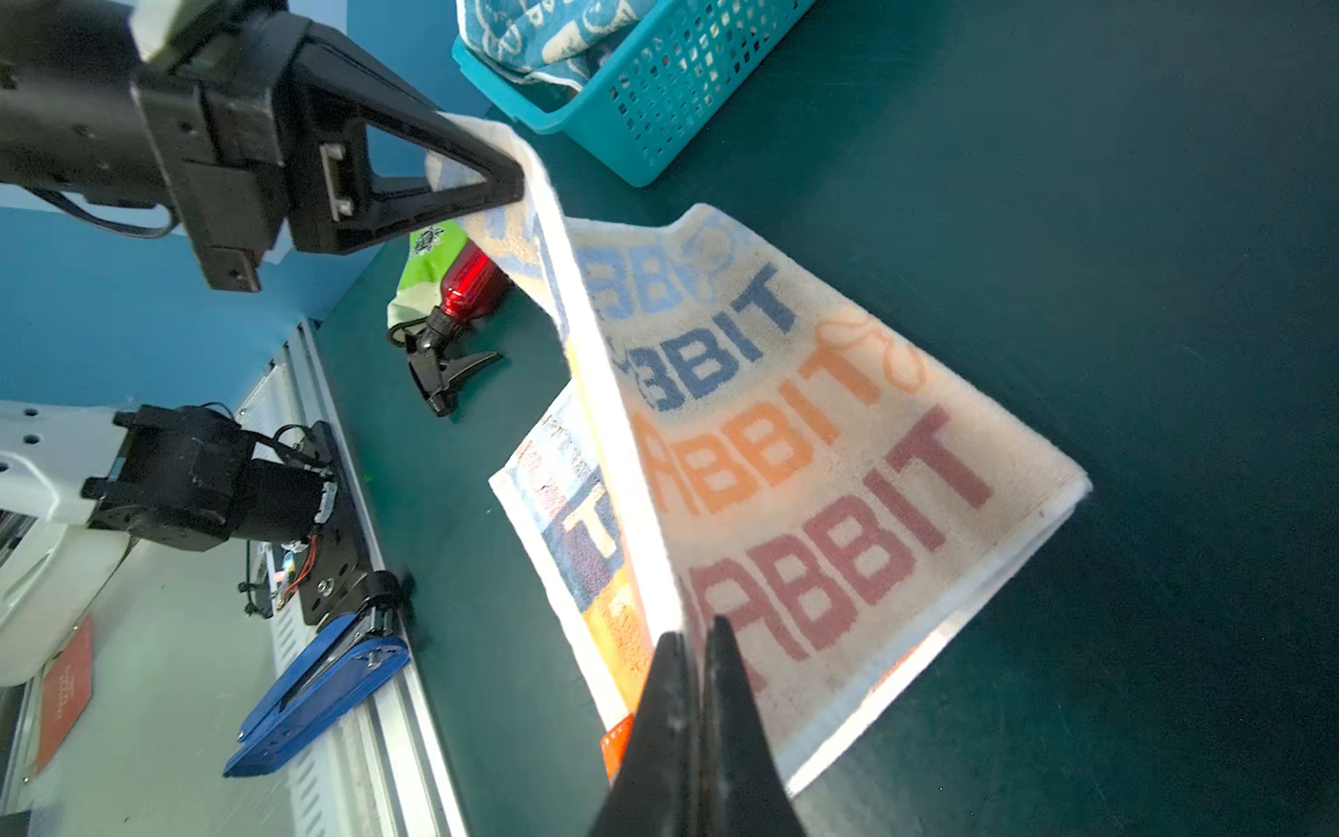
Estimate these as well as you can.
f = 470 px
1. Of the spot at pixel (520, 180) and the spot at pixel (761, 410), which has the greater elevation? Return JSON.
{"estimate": "spot at pixel (520, 180)"}
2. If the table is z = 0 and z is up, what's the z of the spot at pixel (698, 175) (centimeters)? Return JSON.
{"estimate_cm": 0.0}
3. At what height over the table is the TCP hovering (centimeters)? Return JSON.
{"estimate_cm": 15.5}
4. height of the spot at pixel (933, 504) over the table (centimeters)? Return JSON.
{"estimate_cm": 1.7}
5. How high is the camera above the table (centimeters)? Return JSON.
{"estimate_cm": 25.0}
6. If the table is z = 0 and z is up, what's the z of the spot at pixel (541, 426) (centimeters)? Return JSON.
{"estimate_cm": 0.0}
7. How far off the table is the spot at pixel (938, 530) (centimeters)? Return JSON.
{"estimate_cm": 1.8}
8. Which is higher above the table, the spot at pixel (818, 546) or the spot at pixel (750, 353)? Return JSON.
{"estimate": "spot at pixel (818, 546)"}
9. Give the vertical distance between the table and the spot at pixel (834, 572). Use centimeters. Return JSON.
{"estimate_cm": 4.3}
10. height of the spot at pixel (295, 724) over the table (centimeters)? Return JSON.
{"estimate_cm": 2.7}
